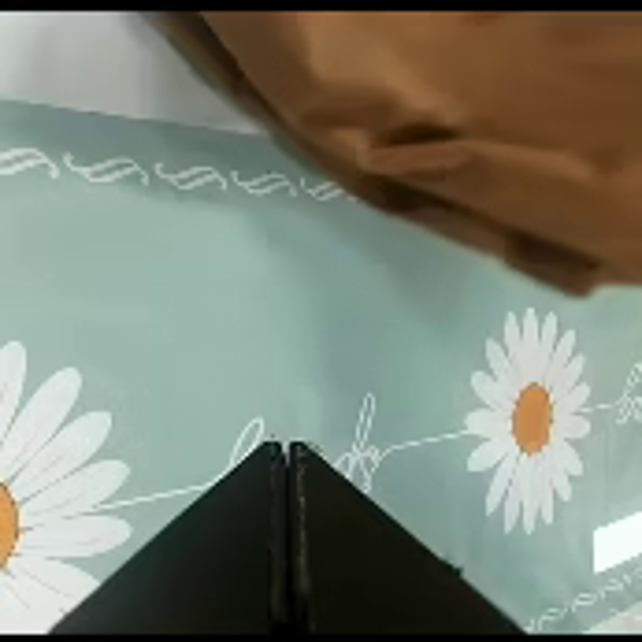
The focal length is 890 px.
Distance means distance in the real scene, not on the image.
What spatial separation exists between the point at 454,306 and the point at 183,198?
0.159m

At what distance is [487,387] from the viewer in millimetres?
444

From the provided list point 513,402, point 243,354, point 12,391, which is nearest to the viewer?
point 12,391

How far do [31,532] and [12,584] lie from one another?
0.017 meters

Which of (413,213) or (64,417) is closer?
(64,417)

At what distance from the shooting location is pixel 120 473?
0.993 ft

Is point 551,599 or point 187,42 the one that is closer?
point 187,42

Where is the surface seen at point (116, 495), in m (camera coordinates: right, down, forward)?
(-0.070, 0.060, 0.301)

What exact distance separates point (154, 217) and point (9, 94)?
6.3cm

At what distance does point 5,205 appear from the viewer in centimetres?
27.4

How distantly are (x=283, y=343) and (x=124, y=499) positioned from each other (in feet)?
0.292

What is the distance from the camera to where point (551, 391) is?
0.482 metres

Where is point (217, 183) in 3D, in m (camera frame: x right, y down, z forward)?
(-0.038, -0.051, 0.330)

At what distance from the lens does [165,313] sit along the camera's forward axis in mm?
315

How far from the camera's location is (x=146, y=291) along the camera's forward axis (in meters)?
0.309

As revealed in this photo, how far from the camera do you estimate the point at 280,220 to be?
35.1cm

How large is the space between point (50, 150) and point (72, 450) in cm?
9.8

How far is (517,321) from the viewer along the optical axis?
46.1cm

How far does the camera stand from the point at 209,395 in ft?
1.076

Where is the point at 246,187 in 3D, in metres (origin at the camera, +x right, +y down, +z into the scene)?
(-0.028, -0.051, 0.339)

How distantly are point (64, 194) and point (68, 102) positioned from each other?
0.030 metres

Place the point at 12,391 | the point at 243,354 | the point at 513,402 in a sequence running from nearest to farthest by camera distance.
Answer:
the point at 12,391
the point at 243,354
the point at 513,402
